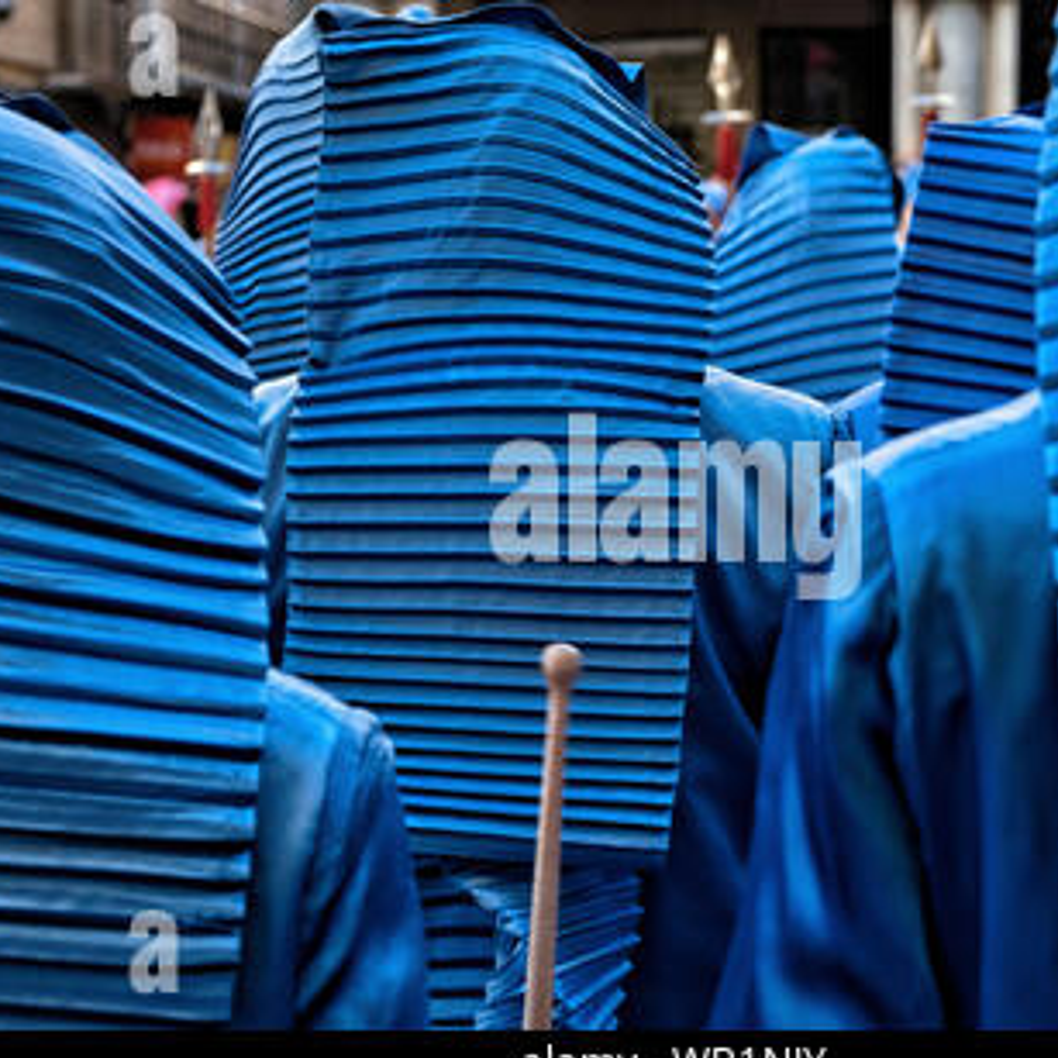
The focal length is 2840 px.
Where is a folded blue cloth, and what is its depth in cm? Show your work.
Pixel: (808, 263)
Opposite edges: (797, 391), (818, 139)
Apparent size = √((818 - 797)² + (391 - 139)²) = 253 px
True size ≈ 39.0 cm
Distance from the camera = focal length · true size / apparent size = 2840 · 39.0 / 253 = 437.8 cm
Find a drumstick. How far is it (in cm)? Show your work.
Pixel: (549, 839)
Opposite edges: (535, 1028), (563, 646)
Apparent size = √((563 - 535)² + (1028 - 646)²) = 383 px
True size ≈ 26.7 cm
Distance from the camera = focal length · true size / apparent size = 2840 · 26.7 / 383 = 198.0 cm
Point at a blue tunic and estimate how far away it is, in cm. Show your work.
Pixel: (914, 763)
Opposite edges: (873, 1025), (977, 418)
Apparent size = √((977 - 873)² + (1025 - 418)²) = 616 px
True size ≈ 43.7 cm
Distance from the camera = focal length · true size / apparent size = 2840 · 43.7 / 616 = 201.5 cm
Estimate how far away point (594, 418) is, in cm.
297.1
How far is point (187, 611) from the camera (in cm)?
209.6
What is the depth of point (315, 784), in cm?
208.3
